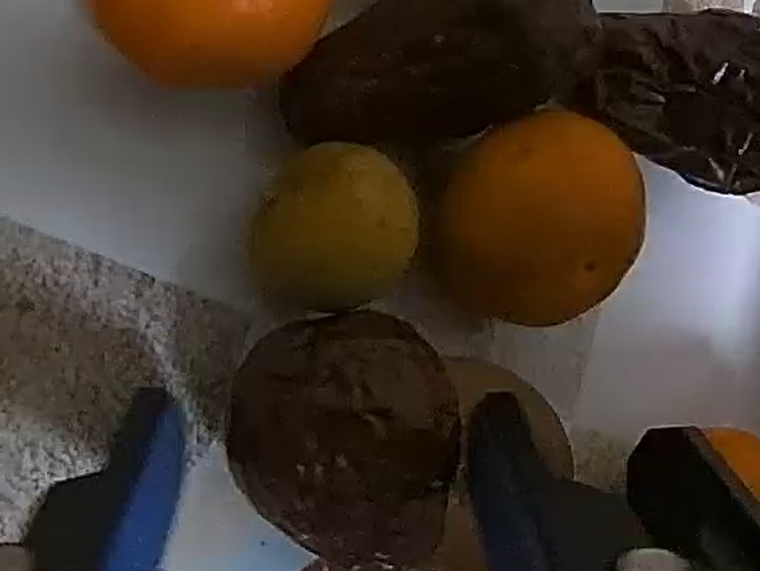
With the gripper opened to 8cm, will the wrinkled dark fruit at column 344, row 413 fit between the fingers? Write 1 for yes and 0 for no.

1

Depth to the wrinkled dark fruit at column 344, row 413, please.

106mm

